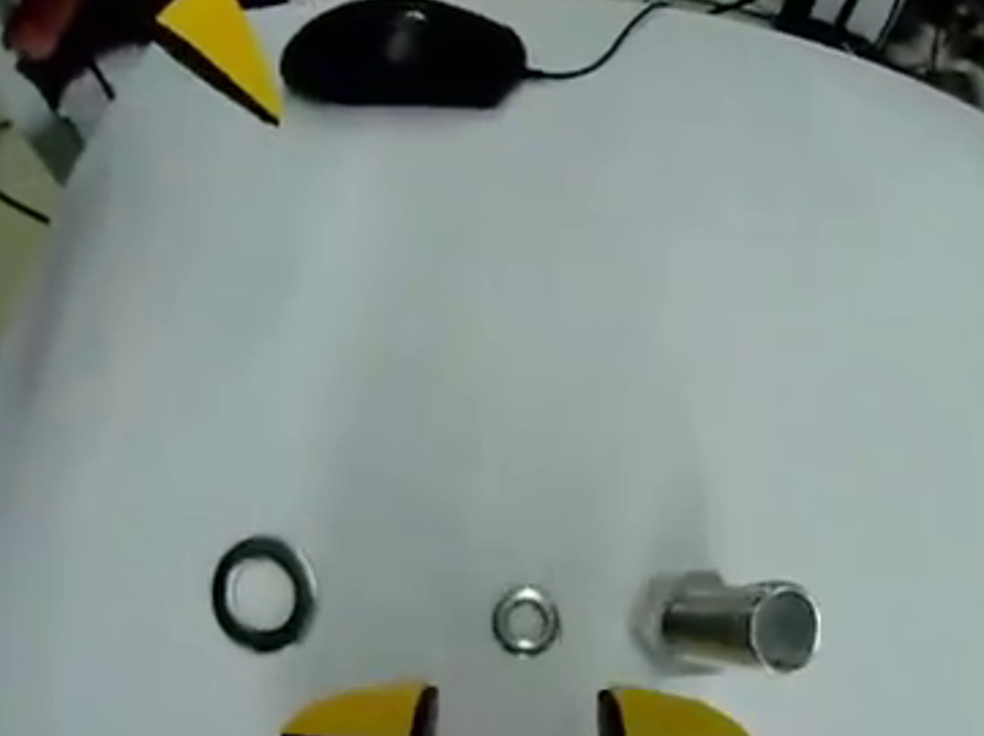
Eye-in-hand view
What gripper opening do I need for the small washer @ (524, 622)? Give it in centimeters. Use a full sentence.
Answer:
A gripper closing on the small washer @ (524, 622) needs an opening of about 2.0 cm.
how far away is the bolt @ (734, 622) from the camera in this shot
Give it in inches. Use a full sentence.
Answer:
From the viewpoint of this photo, the bolt @ (734, 622) is 4.2 in away.
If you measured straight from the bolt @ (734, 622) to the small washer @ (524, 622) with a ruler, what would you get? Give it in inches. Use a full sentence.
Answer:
From the bolt @ (734, 622) to the small washer @ (524, 622) it is 2.8 in.
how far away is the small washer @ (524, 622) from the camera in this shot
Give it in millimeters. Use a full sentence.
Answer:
The small washer @ (524, 622) appears at a camera distance of 162 mm.
